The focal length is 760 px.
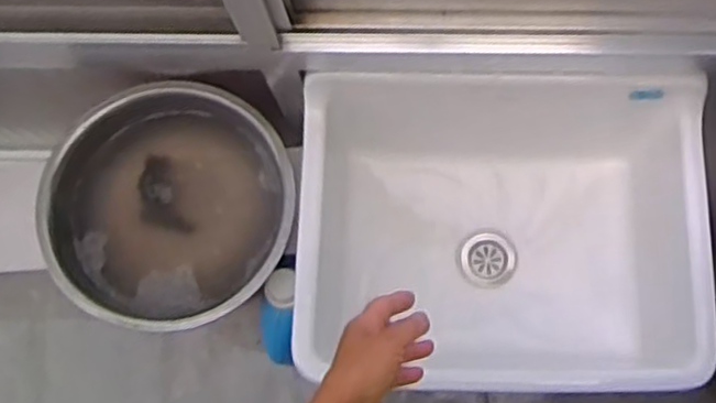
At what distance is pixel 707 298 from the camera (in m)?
0.91

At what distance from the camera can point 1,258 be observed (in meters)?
1.14

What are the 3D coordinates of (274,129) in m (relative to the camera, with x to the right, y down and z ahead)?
(-0.111, -0.096, 1.033)

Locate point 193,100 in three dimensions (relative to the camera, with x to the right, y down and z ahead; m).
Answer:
(-0.235, -0.144, 1.118)

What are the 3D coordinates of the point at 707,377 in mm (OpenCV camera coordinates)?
(423, 212, 887)

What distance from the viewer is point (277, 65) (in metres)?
1.01

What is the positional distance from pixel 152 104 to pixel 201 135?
0.262ft

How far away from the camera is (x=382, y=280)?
1.14 metres

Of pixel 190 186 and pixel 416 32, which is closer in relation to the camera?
pixel 416 32

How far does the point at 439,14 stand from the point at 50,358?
94.9 centimetres

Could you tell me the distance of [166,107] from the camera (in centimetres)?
111.3

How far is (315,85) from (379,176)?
0.21 m

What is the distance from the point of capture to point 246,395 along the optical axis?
134.6cm

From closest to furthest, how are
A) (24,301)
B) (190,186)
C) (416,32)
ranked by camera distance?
(416,32) < (190,186) < (24,301)

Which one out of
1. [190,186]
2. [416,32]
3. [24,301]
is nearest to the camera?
[416,32]

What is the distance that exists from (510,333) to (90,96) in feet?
2.46

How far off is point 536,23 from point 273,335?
0.57m

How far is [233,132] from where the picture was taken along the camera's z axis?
1093mm

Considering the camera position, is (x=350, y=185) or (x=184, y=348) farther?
(x=184, y=348)

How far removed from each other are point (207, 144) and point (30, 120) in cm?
45.9

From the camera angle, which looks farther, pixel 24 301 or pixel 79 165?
pixel 24 301

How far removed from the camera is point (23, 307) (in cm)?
134.1

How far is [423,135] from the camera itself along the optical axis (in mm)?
1122
